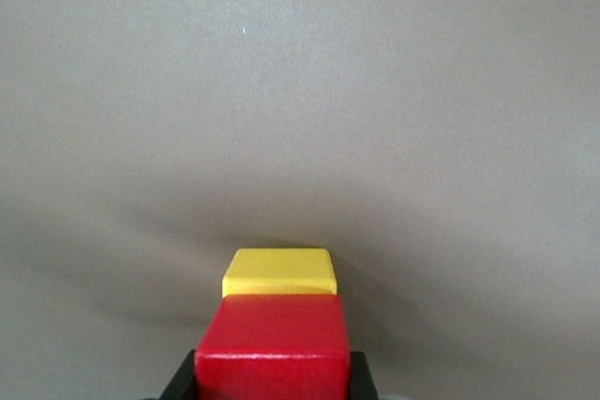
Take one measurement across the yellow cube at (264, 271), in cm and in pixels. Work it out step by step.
Actual size ≈ 4.9 cm
Edge pixels: (226, 273), (333, 270)
Apparent size = √((333 - 226)² + (273 - 270)²) = 107 px
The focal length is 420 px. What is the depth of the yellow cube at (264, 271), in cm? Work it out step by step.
Depth = focal length × actual size / apparent size = 420 × 4.9 / 107 = 19.2 cm
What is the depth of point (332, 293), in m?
0.178
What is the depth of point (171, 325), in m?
0.232
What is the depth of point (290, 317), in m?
0.159
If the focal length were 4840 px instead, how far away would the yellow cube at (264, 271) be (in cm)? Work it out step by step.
Depth = focal length × actual size / apparent size = 4840 × 4.9 / 107 = 221.6 cm
